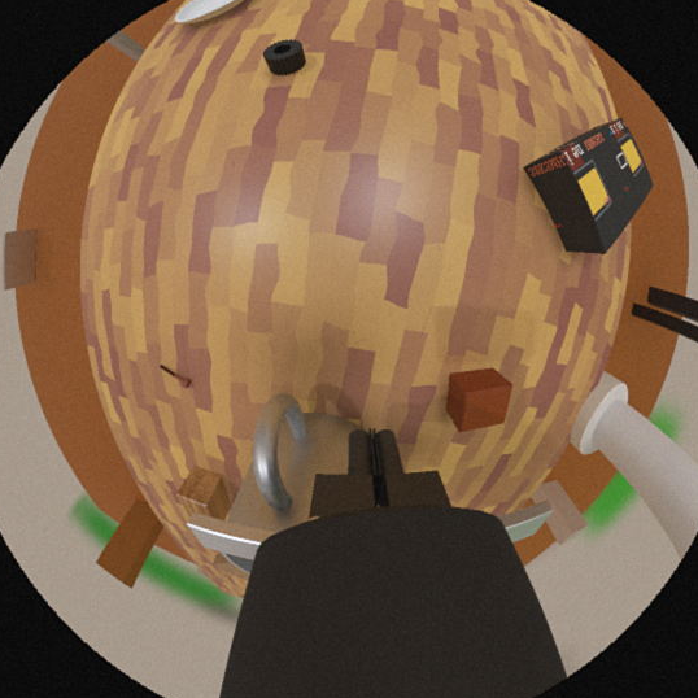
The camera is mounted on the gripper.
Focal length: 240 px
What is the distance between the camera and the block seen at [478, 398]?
4.8 in.

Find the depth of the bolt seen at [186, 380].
5.7 in.

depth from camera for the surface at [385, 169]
4.2 in.

